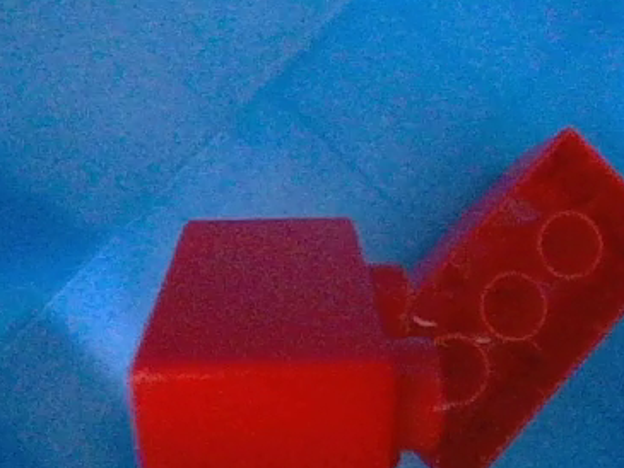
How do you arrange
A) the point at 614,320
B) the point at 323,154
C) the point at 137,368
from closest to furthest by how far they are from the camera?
1. the point at 137,368
2. the point at 614,320
3. the point at 323,154

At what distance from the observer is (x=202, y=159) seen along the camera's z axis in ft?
0.469

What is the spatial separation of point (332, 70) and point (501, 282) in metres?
0.059

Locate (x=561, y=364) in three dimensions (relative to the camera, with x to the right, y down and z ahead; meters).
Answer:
(0.046, 0.024, 0.123)

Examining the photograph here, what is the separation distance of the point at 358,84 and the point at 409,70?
12 mm

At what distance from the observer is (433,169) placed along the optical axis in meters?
0.148

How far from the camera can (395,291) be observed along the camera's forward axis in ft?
0.231

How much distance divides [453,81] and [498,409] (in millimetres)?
71

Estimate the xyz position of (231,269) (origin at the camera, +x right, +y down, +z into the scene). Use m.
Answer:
(-0.008, 0.004, 0.069)

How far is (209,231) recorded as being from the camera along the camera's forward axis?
0.263 feet

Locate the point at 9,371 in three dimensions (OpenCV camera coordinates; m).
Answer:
(-0.062, 0.028, 0.134)

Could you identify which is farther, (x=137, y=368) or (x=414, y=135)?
(x=414, y=135)

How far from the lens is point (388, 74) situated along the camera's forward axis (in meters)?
0.150

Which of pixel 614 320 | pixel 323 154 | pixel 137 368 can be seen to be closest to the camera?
pixel 137 368

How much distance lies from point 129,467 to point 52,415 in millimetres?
19

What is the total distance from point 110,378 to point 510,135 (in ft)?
0.331

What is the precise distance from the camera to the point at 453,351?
0.407 ft

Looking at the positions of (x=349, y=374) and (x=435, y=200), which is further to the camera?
(x=435, y=200)

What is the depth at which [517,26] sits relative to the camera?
154 millimetres

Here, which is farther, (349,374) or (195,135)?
(195,135)

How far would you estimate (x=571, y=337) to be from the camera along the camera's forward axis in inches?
4.96

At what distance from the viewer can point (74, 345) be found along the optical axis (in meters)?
0.136

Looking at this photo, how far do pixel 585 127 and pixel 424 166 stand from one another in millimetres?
38
